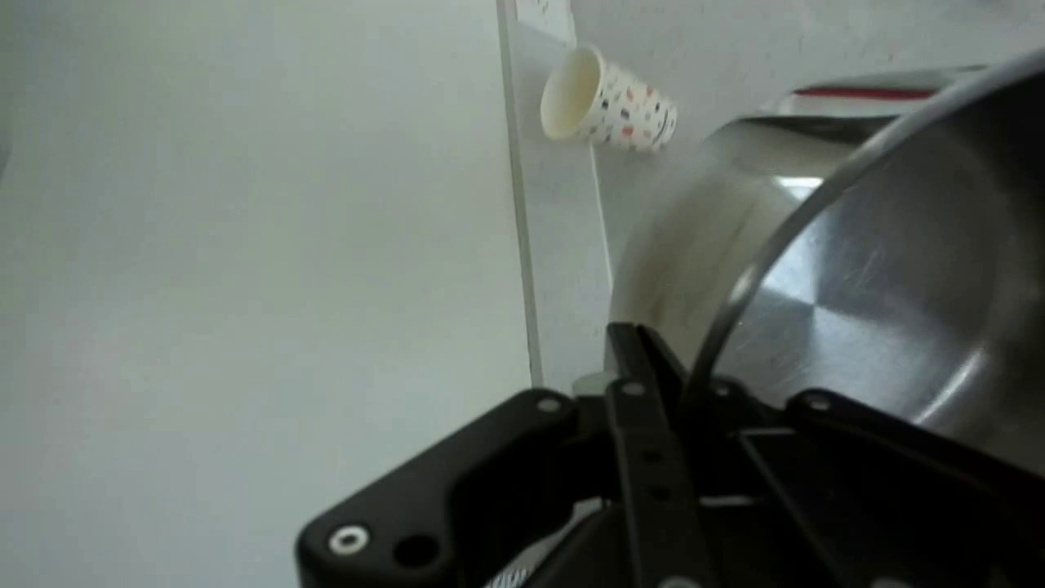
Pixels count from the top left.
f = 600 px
How far does the camera sit from the patterned paper cup at (604,107)?
539 mm
What gripper opening do I need for the patterned paper cup at (604,107)?
71 mm
What does the patterned paper cup at (604,107) measure lengthwise?
131 mm
